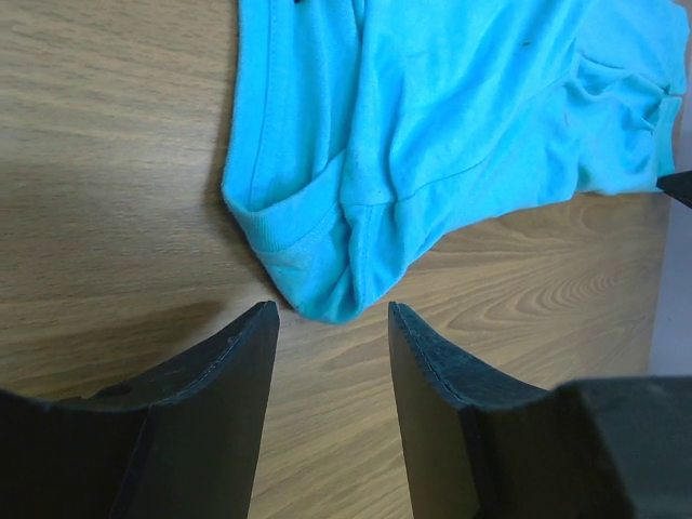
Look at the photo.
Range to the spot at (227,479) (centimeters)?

9.1 centimeters.

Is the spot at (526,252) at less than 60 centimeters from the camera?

Yes.

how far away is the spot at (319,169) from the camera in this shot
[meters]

0.166 meters.

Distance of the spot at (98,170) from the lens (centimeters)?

12.3 centimeters.

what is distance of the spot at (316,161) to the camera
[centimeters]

16.5 centimeters.

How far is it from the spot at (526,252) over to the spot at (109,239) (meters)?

0.283 meters.

